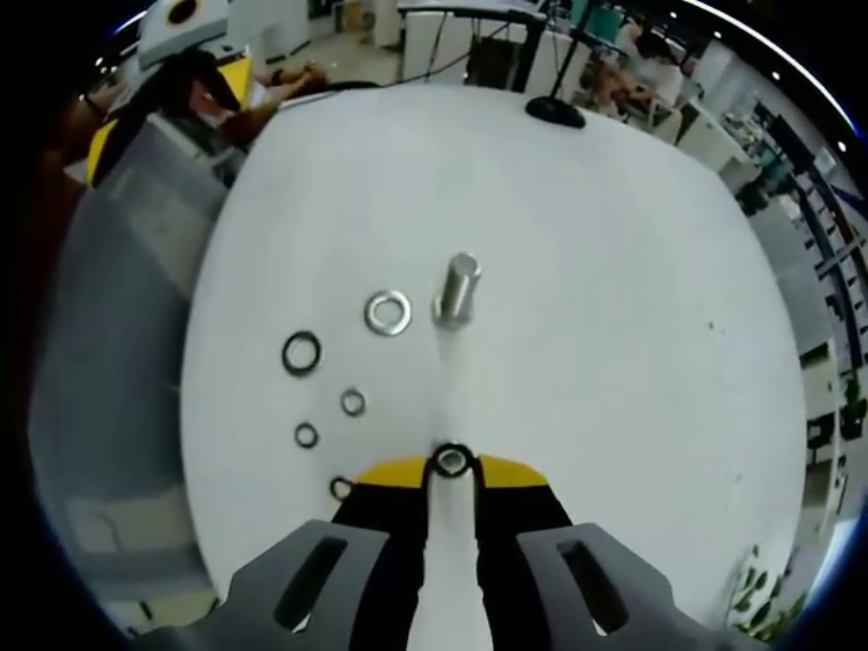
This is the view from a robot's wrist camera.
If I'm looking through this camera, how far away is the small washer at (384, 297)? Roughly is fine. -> Depth: 0.22 m.
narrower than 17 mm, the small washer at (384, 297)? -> no
